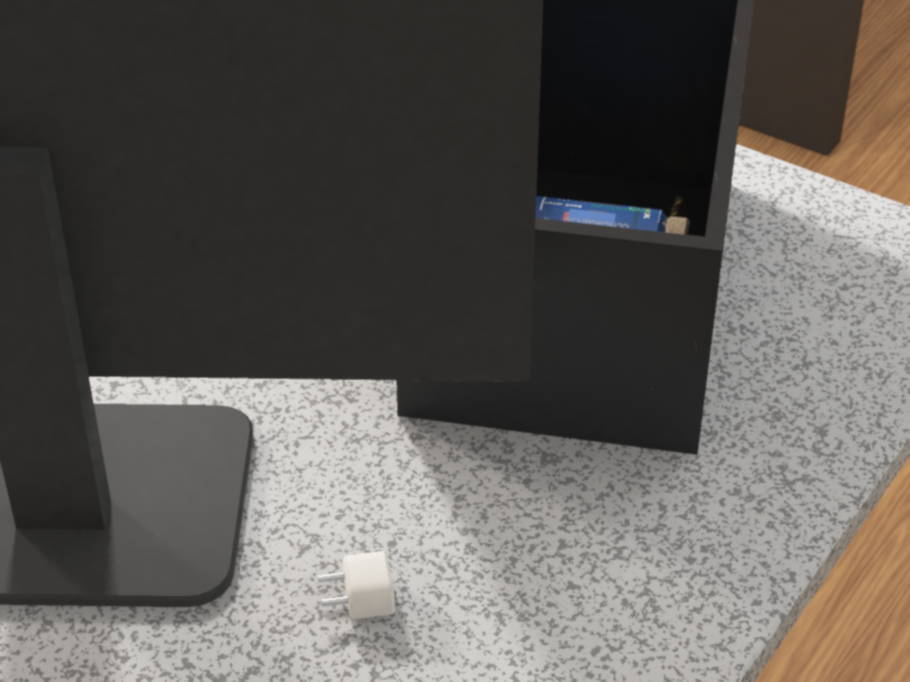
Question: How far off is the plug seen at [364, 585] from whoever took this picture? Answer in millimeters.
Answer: 1077 millimeters.

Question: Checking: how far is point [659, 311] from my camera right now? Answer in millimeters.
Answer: 1121 millimeters.

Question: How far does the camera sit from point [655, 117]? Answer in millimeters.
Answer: 1374 millimeters.

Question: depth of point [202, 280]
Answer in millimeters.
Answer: 1032 millimeters.

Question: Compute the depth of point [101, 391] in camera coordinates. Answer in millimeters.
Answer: 1240 millimeters.

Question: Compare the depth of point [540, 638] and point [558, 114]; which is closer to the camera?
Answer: Point [540, 638].

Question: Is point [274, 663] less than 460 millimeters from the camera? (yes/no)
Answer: No.

